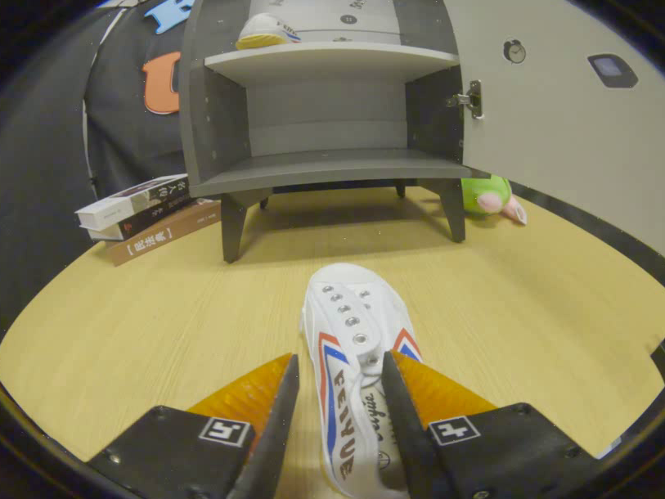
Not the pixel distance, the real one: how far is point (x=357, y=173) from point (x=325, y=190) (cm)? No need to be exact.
44 centimeters
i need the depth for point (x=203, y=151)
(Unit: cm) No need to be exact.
28 centimeters
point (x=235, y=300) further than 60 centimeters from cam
no
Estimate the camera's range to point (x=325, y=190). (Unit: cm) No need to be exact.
70 centimeters
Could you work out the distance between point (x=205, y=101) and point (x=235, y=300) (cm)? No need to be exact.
29 centimeters
